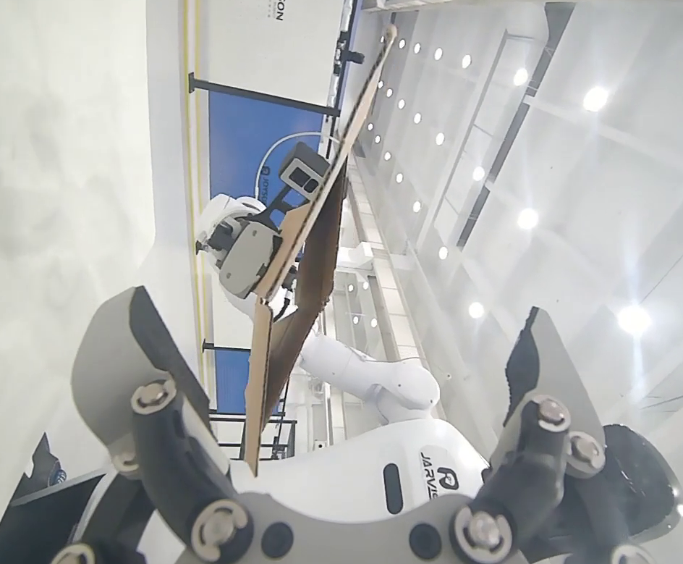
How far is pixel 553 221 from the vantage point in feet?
15.894

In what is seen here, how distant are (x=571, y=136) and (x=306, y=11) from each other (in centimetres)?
405.8

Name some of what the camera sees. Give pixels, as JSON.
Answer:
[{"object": "carton", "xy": [315, 247]}]

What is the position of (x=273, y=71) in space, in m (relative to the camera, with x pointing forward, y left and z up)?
(2.713, 0.526, 1.621)

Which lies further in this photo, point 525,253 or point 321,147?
point 525,253

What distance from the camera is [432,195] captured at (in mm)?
7355

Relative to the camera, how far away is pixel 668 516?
398 mm

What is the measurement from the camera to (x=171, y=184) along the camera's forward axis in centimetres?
273.8

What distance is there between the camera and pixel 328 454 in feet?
1.798

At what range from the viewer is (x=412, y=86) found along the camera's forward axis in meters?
8.111

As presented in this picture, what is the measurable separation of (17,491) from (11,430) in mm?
541

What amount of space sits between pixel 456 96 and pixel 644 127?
3884 mm

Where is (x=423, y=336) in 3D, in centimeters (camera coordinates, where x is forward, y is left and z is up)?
(679.5, -162.9, -107.7)

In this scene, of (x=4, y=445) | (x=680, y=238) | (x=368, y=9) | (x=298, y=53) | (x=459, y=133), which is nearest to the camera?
(x=4, y=445)

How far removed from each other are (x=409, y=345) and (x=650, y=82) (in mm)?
5123

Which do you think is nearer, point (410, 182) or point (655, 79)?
point (655, 79)

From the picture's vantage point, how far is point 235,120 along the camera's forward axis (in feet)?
9.550

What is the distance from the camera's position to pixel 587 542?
0.058 meters
